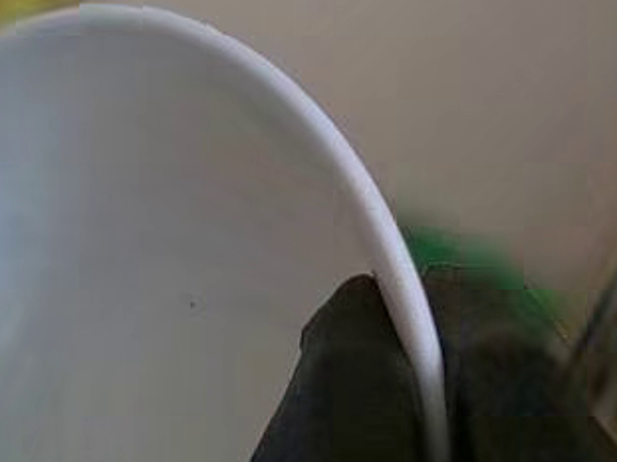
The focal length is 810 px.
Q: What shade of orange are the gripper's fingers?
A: They aren't orange; they're dark, nearly black.
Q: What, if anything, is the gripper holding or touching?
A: The gripper has the rim of a white, bowl-like container between its dark fingers.
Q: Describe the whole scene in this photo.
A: A close-up shows a smooth white round container with a curved rim, with dark gripper fingers on either side of its edge. The background is a blurry beige surface with a patch of green behind the gripper and a bit of yellow in the top left corner.
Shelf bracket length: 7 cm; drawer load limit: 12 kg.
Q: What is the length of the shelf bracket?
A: 7 cm
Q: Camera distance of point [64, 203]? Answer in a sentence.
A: Point [64, 203] appears at a camera distance of 14.1 cm.
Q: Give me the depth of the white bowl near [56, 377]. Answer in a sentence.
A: The camera sees the white bowl near [56, 377] at a depth of 15.2 cm.
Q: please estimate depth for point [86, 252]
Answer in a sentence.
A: The distance between the lens and point [86, 252] is 14.6 cm.
